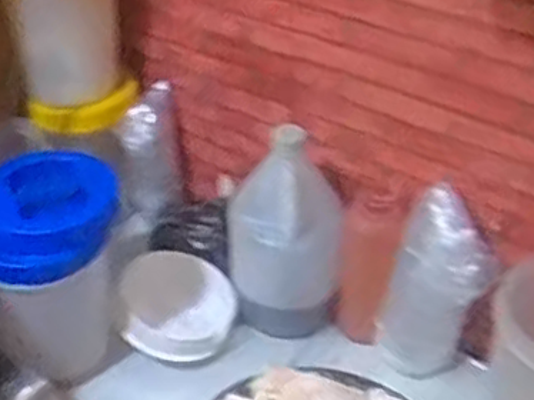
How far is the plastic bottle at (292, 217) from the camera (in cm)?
101.6
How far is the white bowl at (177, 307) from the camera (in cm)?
108.3
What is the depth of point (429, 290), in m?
0.904
